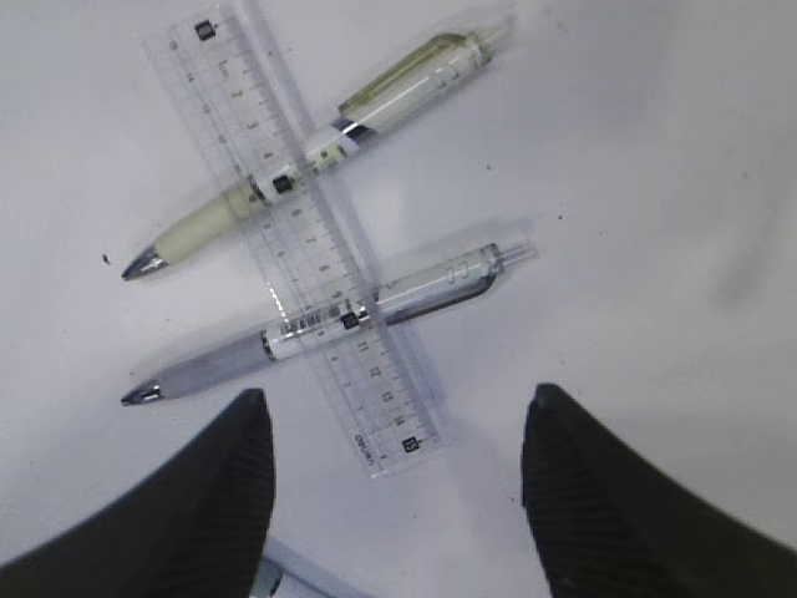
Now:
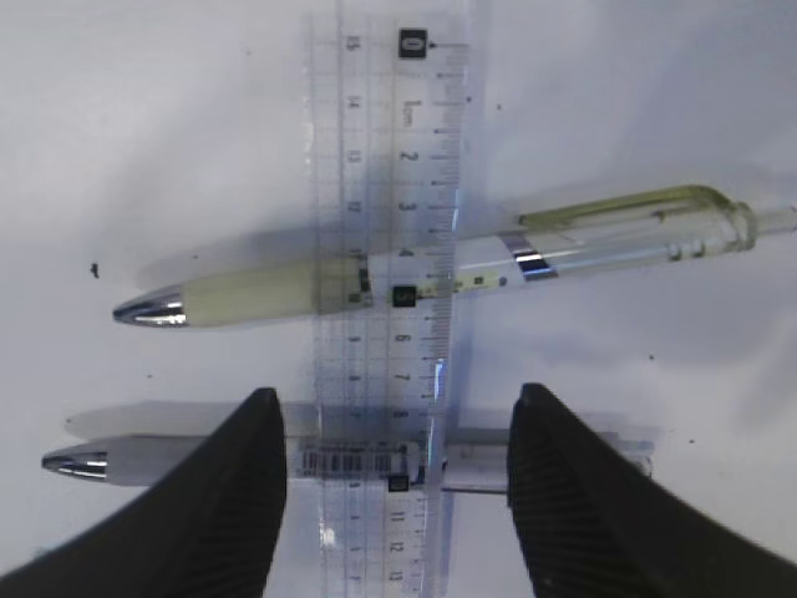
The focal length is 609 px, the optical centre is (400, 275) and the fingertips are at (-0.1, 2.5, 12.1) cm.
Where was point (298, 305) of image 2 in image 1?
[221, 218]
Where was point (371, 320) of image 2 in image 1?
[270, 208]
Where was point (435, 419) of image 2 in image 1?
[348, 262]
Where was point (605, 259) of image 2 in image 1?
[399, 108]
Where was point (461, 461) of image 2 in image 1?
[389, 291]
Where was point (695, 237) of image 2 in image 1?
[449, 68]
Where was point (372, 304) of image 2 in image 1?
[265, 198]
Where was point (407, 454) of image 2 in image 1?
[344, 296]
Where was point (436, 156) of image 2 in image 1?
[253, 86]
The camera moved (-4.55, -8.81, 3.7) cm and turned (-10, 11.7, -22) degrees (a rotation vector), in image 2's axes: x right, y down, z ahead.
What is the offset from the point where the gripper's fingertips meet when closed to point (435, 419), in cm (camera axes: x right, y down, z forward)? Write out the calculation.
In image 1: (348, 262)
Lens distortion: small
With the camera's turn undone = (348, 262) rotated by (10, -11.7, 22) degrees = (249, 109)
Shift in y = 109 − 419 = -310 px
Pixels from centre = 109 − 275 = -166 px
Depth = (focal length × move down − pixels from centre × move ahead) ÷ shift = (609 × (-8.81) − (-166) × 3.7) ÷ (-310) = (-5365.29 − (-614.2)) ÷ (-310) = -4751.09 ÷ (-310) = 15.3 cm
Right of the camera = (x − centre x) × depth ÷ focal length = (435 − 400) × 15.3 ÷ 609 = 0.9 cm
Down from the camera = (y − centre y) × depth ÷ focal length = (419 − 275) × 15.3 ÷ 609 = 3.6 cm
From the fingertips = (right, down, depth) − fingertips = (0.9, 3.6, 15.3) − (-0.1, 2.5, 12.1) = (1.0, 1.1, 3.2) cm
Would the fingertips close on that exact spot? no
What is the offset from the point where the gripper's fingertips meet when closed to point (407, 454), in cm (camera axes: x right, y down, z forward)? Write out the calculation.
In image 1: (344, 296)
Lens distortion: small
With the camera's turn undone = (344, 296) rotated by (10, -11.7, 22) degrees = (233, 142)
Shift in y = 142 − 454 = -312 px
Pixels from centre = 142 − 275 = -133 px
Depth = (focal length × move down − pixels from centre × move ahead) ÷ shift = (609 × (-8.81) − (-133) × 3.7) ÷ (-312) = (-5365.29 − (-492.1)) ÷ (-312) = -4873.19 ÷ (-312) = 15.6 cm
Right of the camera = (x − centre x) × depth ÷ focal length = (407 − 400) × 15.6 ÷ 609 = 0.2 cm
Down from the camera = (y − centre y) × depth ÷ focal length = (454 − 275) × 15.6 ÷ 609 = 4.6 cm
From the fingertips = (right, down, depth) − fingertips = (0.2, 4.6, 15.6) − (-0.1, 2.5, 12.1) = (0.3, 2.1, 3.5) cm
Would the fingertips close on that exact spot? no
